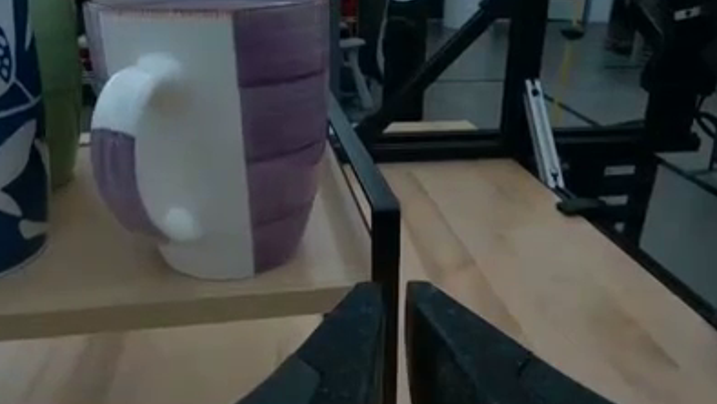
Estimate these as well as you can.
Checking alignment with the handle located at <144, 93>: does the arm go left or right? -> left
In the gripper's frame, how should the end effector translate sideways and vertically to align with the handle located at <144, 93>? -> left by 69 mm and up by 30 mm
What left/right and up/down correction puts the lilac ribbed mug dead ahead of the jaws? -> left by 56 mm and up by 11 mm
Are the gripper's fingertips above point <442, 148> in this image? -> no
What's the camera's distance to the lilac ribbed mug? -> 193 mm
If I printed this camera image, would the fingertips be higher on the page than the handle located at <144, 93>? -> no
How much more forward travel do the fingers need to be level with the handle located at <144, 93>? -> 73 mm
